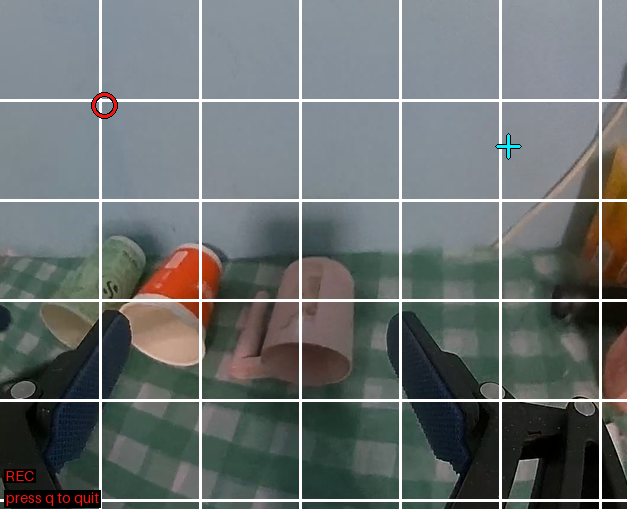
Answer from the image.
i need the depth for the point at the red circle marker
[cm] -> 29.6 centimeters
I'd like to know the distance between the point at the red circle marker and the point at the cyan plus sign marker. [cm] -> 39.9 centimeters
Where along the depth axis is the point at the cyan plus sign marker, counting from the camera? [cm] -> 30.3 centimeters
